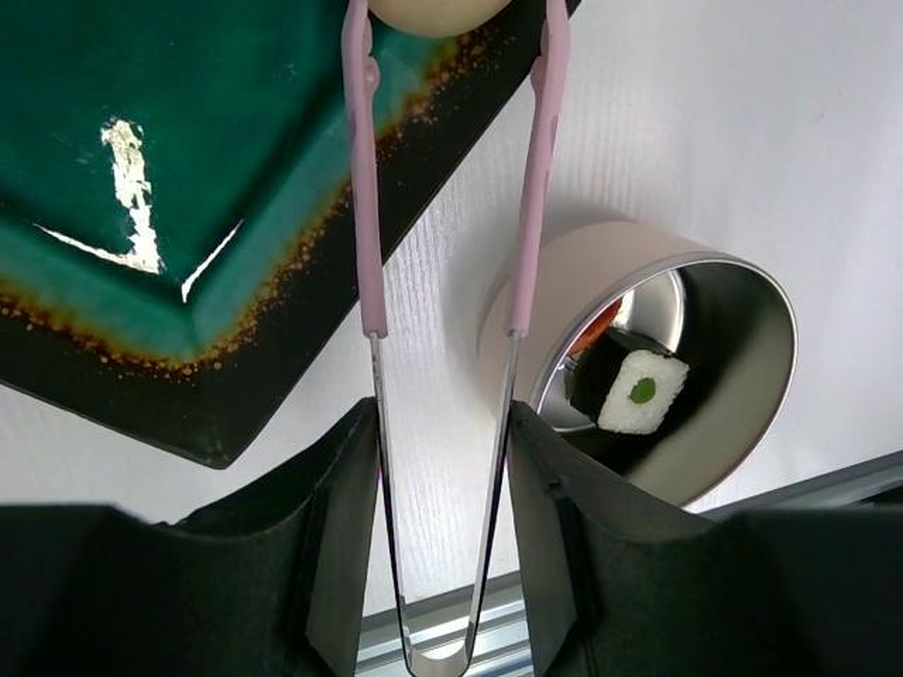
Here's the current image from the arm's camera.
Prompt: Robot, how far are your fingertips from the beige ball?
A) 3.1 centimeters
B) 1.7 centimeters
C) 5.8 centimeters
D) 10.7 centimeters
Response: D

